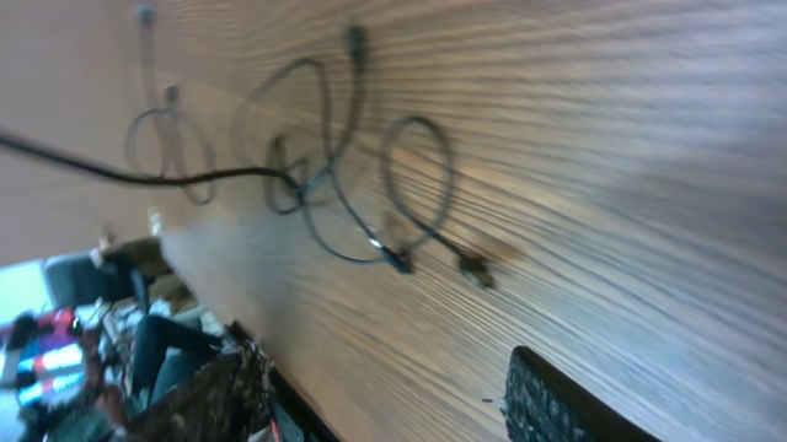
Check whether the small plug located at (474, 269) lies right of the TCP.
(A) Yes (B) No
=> (A)
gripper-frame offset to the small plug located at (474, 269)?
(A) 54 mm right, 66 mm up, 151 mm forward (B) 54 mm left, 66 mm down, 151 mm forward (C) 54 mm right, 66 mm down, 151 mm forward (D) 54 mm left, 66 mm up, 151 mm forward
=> (C)
